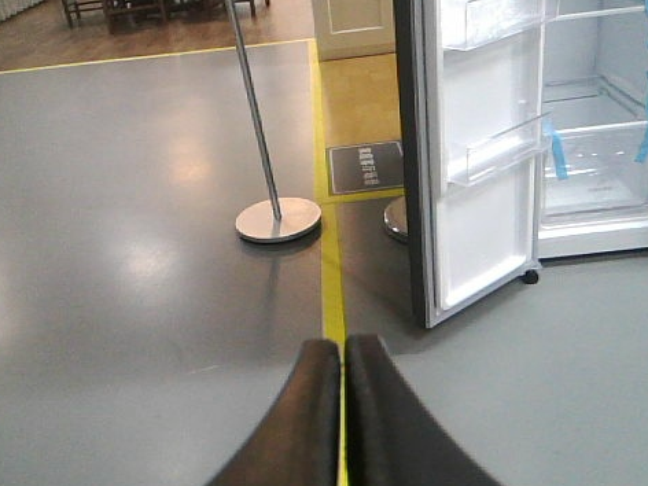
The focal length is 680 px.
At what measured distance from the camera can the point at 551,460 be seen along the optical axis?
3.953 ft

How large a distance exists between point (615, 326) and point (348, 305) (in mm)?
616

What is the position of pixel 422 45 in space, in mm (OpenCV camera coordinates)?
(173, -349, 1184)

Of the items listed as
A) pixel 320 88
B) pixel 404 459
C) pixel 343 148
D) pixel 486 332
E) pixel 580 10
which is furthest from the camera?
pixel 320 88

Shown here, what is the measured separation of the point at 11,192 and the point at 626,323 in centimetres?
223.5

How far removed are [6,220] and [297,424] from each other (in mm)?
2602

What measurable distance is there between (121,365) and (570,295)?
106.7 centimetres

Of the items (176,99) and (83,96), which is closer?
(176,99)

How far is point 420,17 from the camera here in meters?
1.16

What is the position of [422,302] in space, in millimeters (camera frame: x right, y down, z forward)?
(213, 130, 1475)

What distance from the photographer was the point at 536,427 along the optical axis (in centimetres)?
127.6

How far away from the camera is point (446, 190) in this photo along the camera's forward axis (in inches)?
52.91

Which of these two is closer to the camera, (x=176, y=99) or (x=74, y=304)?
(x=74, y=304)

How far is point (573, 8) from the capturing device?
6.020ft

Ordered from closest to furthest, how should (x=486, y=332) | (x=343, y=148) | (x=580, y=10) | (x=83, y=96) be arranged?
(x=486, y=332) < (x=580, y=10) < (x=343, y=148) < (x=83, y=96)

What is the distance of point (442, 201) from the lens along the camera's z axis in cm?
136.3

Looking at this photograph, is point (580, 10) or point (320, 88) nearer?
point (580, 10)

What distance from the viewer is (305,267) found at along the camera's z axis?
187.8 cm

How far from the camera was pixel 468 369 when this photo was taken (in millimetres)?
1434

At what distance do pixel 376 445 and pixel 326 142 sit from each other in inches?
104.34

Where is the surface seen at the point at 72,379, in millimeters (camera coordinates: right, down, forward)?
(-576, 312, 1591)

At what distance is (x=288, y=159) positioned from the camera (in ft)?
8.48

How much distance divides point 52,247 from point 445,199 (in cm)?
139.0
